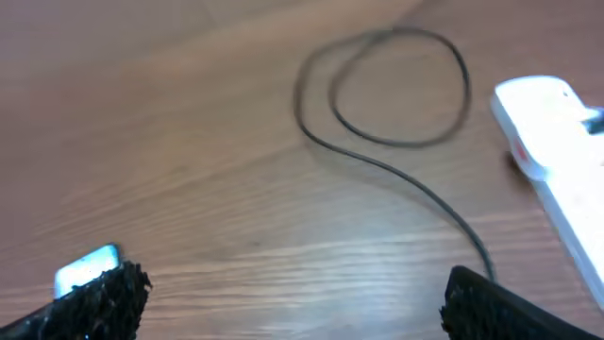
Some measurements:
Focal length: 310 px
Which way is the phone from the fingertips, left or right, and how far?
A: 24.7 cm to the left
B: 24.7 cm to the right
Answer:
A
What advance is still needed to bring the fingertips level with the phone?
A: 19.1 cm
B: 4.9 cm
C: 9.7 cm
D: 2.5 cm
Answer:
A
